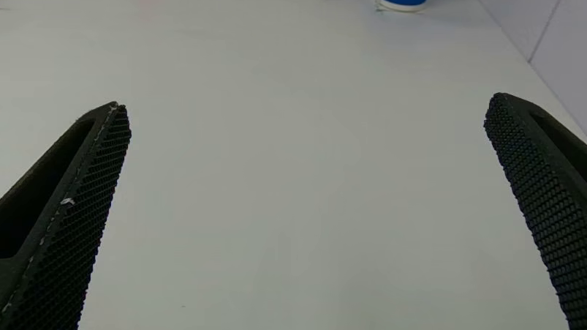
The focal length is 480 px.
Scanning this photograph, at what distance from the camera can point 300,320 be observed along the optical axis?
0.785 feet

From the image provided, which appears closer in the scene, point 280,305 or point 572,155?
point 572,155

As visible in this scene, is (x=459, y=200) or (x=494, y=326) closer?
(x=494, y=326)

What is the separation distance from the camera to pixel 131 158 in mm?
309

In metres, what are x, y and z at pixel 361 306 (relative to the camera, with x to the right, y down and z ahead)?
(0.034, 0.072, 0.250)

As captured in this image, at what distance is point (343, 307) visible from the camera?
248 millimetres

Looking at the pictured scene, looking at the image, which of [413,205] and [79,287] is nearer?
[79,287]

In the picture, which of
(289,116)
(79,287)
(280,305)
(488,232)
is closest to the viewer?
(79,287)

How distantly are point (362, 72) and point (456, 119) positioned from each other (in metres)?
0.091

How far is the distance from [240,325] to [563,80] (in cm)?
35.5

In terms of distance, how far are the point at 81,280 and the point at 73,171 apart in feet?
0.071

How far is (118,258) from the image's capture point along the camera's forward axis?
0.830ft

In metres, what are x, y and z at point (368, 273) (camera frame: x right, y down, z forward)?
(0.040, 0.058, 0.266)

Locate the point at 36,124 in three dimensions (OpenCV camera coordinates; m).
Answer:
(-0.181, -0.029, 0.324)

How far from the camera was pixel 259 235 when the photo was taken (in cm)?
27.6

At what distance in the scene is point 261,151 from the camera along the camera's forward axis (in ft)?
1.079

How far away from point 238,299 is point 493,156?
21.8cm

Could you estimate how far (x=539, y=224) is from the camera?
10.6 centimetres

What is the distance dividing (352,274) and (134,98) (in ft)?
0.695

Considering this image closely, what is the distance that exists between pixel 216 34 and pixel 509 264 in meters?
0.313

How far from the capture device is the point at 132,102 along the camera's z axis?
1.160 feet

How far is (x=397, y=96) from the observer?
1.312ft

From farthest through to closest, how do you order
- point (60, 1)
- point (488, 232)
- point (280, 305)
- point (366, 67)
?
point (60, 1) > point (366, 67) > point (488, 232) > point (280, 305)
